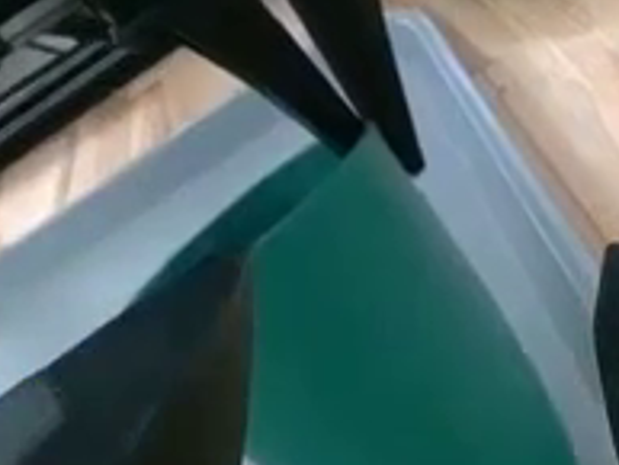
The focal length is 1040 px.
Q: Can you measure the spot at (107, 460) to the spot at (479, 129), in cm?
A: 35.2 centimetres
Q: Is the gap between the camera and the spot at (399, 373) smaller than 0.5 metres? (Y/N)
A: Y
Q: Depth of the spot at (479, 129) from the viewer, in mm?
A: 402 millimetres
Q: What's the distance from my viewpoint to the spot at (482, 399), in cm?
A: 23.9 centimetres
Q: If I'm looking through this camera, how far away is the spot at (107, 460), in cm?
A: 6.4 centimetres
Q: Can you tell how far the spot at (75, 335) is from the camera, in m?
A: 0.530 metres
